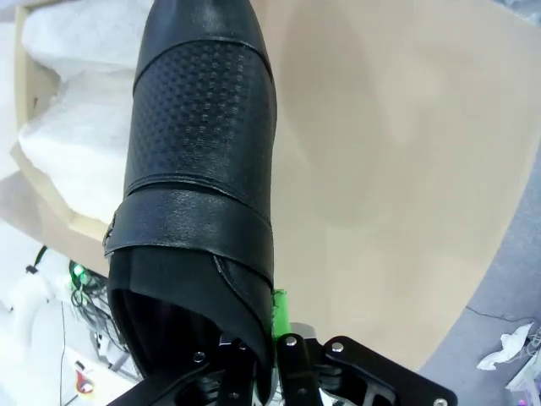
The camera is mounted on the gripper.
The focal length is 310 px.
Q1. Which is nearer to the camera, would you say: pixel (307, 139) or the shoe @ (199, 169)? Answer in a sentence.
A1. The closer one is the shoe @ (199, 169).

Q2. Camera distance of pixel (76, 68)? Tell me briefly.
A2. About 32.4cm.

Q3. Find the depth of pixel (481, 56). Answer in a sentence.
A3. It's 26.1cm away.

